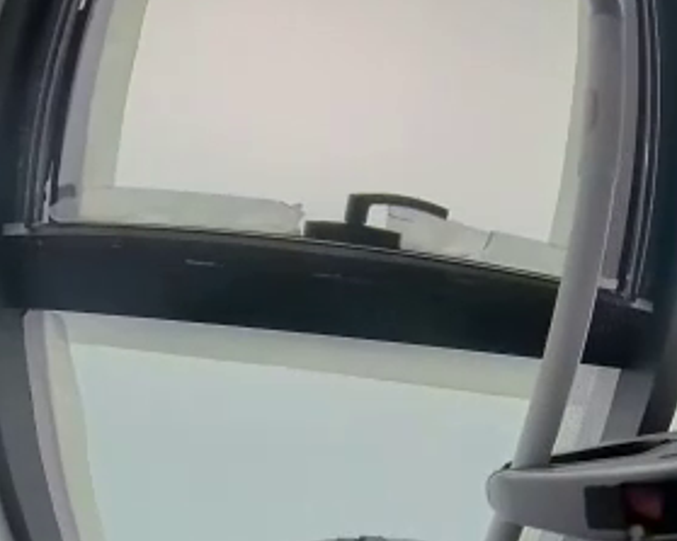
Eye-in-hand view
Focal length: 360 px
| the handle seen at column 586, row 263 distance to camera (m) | 0.160 |
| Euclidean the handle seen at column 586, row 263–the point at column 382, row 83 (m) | 0.400 |
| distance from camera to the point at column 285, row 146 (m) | 0.471 |
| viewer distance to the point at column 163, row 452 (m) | 0.456 |
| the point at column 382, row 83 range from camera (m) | 0.473 |
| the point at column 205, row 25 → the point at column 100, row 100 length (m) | 0.171 |
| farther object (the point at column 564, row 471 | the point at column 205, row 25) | point at column 205, row 25 |
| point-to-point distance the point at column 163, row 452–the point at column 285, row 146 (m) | 0.455 |
